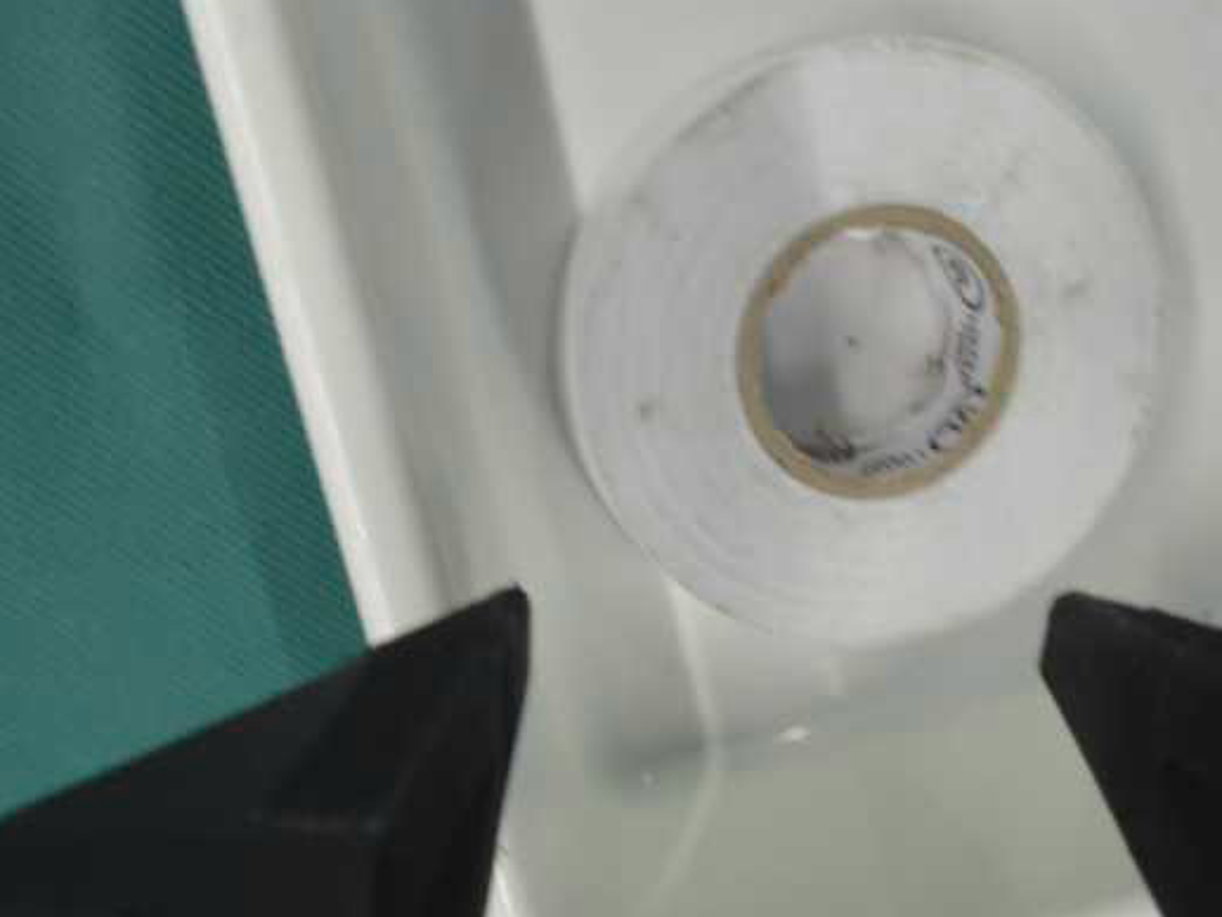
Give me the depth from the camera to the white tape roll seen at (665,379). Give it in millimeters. approximately 189 mm
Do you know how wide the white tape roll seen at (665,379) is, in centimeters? approximately 7.7 cm
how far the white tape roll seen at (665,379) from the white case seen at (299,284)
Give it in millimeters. approximately 51 mm
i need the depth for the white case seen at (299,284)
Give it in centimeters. approximately 15.9 cm
